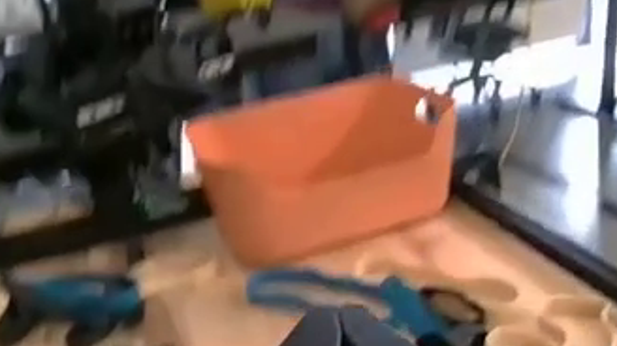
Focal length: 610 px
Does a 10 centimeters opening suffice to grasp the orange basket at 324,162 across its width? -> no
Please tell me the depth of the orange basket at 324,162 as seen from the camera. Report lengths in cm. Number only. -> 76.6
